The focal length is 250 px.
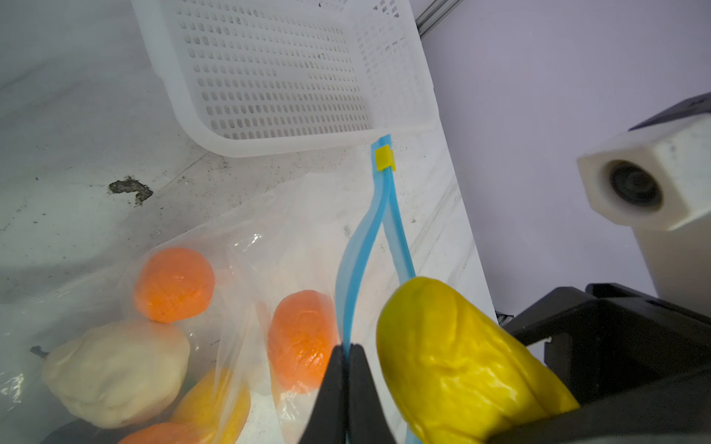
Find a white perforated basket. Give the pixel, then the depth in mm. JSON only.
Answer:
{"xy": [269, 77], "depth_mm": 336}

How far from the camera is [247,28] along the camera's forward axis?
328mm

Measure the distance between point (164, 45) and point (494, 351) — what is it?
26.1 cm

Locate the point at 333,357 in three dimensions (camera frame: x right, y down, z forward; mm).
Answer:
(-5, 44, 86)

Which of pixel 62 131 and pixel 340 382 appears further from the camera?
pixel 62 131

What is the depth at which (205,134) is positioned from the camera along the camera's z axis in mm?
188

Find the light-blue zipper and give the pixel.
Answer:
(379, 215)

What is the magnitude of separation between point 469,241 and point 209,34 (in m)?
0.583

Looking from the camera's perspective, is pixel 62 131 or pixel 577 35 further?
pixel 577 35

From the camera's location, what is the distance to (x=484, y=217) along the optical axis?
24.82 inches

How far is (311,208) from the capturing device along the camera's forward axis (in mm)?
350

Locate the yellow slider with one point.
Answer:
(384,157)

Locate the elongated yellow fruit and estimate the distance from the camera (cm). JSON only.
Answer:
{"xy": [461, 365], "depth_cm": 8.4}

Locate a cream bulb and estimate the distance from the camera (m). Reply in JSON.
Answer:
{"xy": [115, 373], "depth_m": 0.169}

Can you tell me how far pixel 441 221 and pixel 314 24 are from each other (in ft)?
1.338

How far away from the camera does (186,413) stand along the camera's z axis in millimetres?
185

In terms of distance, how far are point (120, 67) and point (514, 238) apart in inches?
28.92

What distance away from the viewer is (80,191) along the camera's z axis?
219 millimetres

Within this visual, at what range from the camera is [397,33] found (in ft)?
1.278

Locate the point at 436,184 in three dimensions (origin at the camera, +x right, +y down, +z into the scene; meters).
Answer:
(0.186, -0.070, 0.536)

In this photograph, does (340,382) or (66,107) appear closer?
(340,382)

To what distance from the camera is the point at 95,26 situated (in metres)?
0.243
